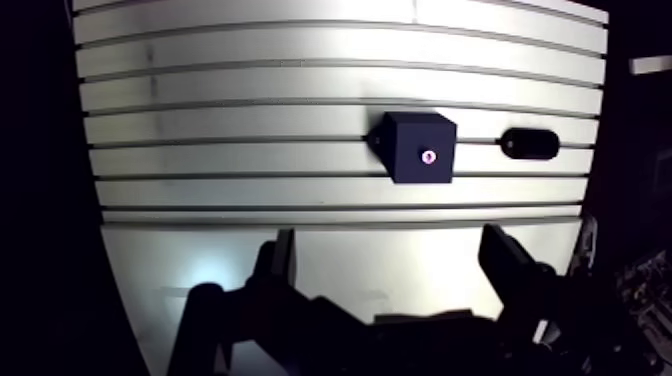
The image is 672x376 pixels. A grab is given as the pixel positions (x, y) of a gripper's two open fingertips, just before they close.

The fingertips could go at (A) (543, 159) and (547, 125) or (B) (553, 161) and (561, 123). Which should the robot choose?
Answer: A

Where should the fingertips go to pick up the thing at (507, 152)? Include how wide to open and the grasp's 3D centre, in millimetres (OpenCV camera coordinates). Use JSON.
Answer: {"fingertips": [[527, 161], [532, 124]], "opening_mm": 57, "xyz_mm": [305, -71, 499]}

